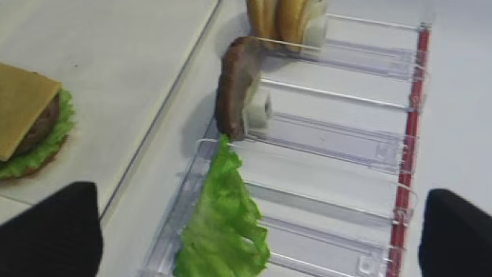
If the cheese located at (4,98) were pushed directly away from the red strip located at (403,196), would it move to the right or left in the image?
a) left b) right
a

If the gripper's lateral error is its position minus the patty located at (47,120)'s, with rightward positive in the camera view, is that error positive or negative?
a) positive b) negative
a

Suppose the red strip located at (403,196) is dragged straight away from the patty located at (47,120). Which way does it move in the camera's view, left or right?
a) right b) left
a

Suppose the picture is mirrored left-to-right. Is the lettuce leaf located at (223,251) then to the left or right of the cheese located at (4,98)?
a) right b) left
b

